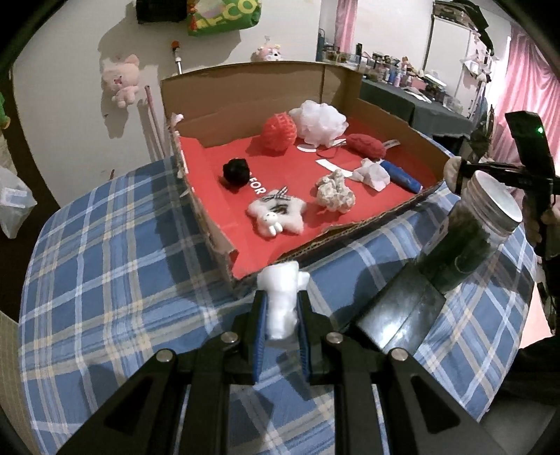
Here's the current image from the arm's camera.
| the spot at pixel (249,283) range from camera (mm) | 160 |
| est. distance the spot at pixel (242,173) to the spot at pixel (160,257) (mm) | 130 |
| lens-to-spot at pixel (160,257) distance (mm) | 193 |
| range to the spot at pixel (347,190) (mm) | 235 |
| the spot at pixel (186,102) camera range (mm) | 240 |
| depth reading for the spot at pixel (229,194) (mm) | 243 |
